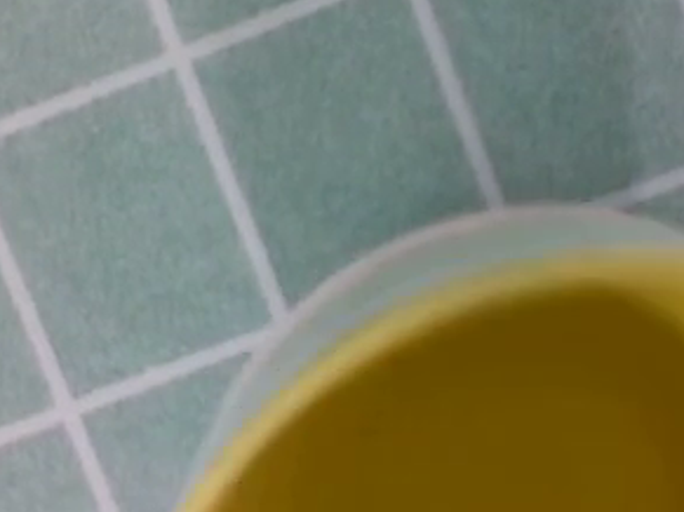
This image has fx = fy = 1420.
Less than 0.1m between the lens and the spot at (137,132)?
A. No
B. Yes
A.
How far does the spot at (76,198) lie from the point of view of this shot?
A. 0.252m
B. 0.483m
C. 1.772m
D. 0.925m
A.
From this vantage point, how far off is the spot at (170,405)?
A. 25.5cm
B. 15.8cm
A.
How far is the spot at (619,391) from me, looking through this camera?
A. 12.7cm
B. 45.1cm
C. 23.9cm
C.
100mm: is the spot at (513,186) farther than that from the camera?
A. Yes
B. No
A.
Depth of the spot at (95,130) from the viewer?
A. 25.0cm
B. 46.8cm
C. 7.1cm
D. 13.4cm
A.
